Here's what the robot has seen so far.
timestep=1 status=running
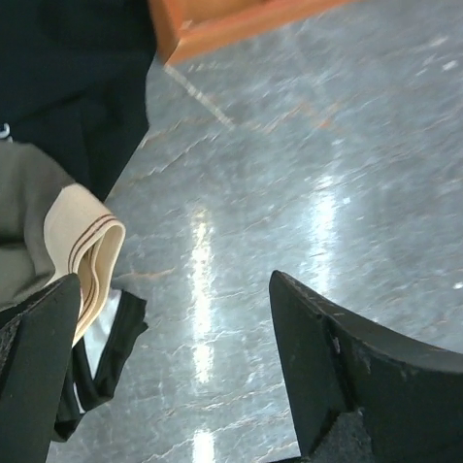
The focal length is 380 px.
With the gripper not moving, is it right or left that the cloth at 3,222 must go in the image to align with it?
Right.
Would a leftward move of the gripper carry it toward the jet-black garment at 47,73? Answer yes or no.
Yes.
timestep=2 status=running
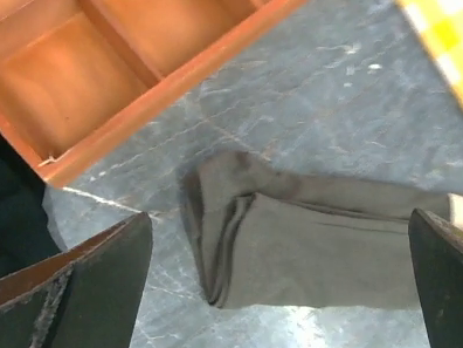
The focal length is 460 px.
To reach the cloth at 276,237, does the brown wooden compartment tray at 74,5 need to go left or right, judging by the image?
Right.
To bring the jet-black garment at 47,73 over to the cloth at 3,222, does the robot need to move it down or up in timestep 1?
Down.
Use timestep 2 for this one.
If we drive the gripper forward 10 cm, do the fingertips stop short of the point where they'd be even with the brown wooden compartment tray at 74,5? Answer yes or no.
Yes.
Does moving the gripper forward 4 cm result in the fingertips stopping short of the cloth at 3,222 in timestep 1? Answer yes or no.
Yes.
